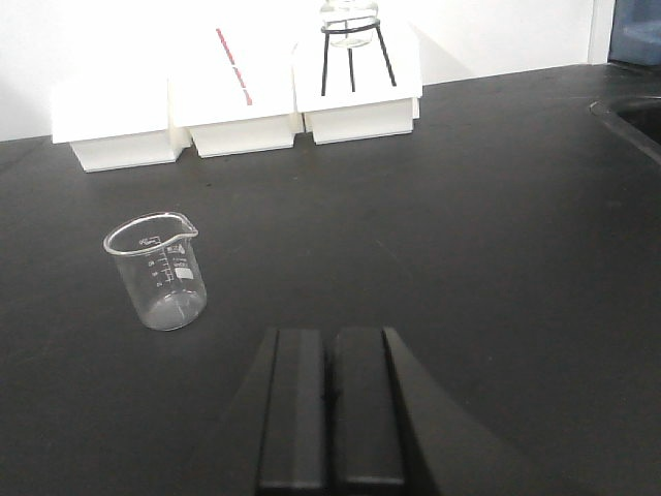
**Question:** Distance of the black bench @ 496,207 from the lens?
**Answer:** Around 47.1cm.

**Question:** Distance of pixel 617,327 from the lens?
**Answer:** Around 32.3cm.

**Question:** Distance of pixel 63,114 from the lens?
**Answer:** Around 67.2cm.

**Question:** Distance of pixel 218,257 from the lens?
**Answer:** Around 46.4cm.

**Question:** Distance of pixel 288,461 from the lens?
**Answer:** Around 7.4cm.

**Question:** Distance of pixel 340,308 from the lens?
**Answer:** Around 37.7cm.

